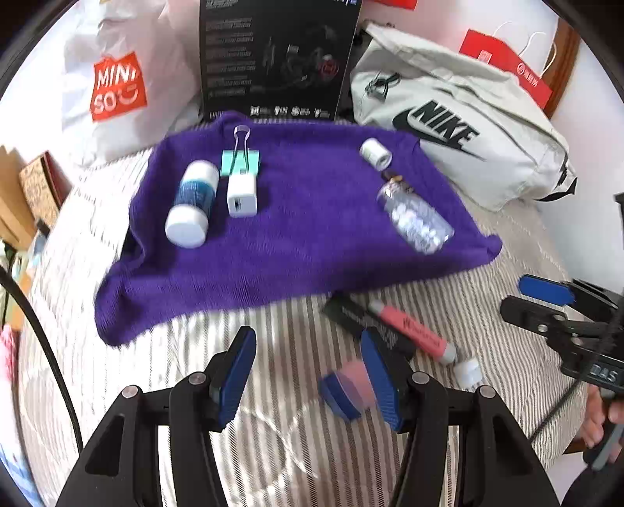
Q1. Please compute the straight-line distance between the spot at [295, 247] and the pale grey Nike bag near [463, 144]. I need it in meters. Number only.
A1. 0.272

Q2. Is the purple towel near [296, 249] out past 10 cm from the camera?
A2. Yes.

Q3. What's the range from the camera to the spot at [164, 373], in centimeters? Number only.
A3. 14.1

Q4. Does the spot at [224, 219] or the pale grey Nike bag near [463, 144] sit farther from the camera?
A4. pale grey Nike bag near [463, 144]

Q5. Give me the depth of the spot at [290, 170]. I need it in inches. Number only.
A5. 9.9

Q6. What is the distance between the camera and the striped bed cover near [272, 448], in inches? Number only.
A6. 5.0

